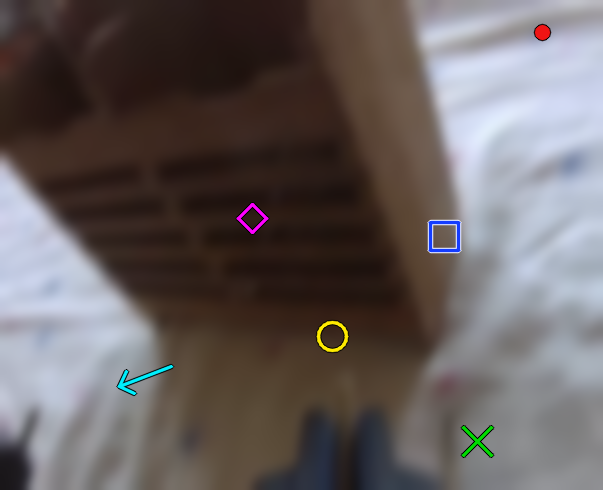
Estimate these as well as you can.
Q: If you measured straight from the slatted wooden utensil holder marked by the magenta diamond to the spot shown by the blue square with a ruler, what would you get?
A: approximately 7.5 centimeters
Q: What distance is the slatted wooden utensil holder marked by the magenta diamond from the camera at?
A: approximately 18.0 centimeters
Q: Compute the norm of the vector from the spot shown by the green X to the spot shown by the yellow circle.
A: approximately 7.4 centimeters
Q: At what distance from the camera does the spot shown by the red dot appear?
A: approximately 32.3 centimeters
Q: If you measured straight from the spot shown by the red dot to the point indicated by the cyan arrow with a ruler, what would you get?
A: approximately 31.9 centimeters
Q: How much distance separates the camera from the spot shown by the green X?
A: approximately 17.0 centimeters
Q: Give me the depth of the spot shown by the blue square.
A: approximately 21.0 centimeters
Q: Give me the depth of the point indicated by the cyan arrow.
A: approximately 25.0 centimeters
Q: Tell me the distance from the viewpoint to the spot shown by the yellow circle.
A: approximately 22.3 centimeters
